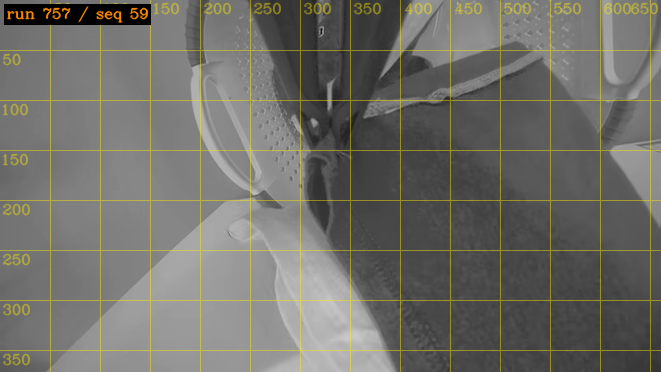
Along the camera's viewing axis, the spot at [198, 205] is 46.6 cm out.
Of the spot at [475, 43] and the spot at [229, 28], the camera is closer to the spot at [229, 28].
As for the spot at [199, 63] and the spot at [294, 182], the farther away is the spot at [294, 182].
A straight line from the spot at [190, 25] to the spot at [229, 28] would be 3.3 cm long.
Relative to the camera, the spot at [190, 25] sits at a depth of 17.7 cm.
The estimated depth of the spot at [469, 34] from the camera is 24.1 cm.
